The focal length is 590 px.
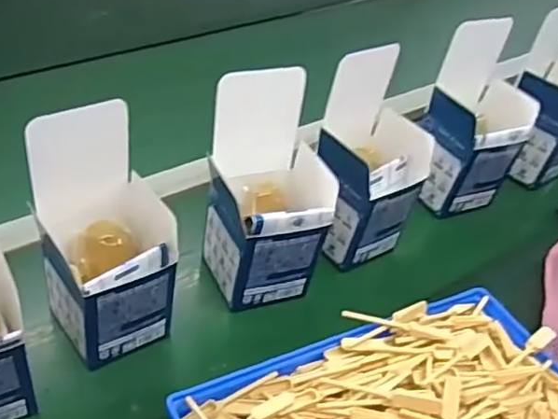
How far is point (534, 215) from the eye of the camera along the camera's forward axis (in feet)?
2.512

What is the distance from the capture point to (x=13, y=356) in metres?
0.374

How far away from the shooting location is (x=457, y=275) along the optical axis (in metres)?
0.728

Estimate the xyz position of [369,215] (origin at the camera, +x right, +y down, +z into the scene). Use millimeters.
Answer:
(82, 9, 581)

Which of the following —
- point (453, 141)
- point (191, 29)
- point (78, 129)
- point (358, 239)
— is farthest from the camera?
point (191, 29)

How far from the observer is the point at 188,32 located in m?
0.972

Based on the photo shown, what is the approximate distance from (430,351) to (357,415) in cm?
8.9

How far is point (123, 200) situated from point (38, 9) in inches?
21.81

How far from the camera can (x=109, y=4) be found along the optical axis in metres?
0.962

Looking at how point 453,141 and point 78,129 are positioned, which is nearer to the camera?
point 78,129

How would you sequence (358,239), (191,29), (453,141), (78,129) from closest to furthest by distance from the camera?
(78,129)
(358,239)
(453,141)
(191,29)

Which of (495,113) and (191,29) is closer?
(495,113)

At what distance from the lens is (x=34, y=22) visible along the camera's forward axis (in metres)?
0.877

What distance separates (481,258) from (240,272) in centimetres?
33.5

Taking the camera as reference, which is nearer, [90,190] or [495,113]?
[90,190]

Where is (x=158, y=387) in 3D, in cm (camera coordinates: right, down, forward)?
(-10.2, 15.0, 47.2)

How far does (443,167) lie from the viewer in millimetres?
711

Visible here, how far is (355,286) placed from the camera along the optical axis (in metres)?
0.727

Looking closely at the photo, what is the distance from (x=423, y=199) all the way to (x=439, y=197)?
19mm

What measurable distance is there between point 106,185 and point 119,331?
118 mm

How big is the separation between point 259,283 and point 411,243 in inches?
10.32

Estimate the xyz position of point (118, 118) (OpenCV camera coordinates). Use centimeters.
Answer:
(-12.2, -6.6, 45.1)

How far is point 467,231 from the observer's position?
735 millimetres
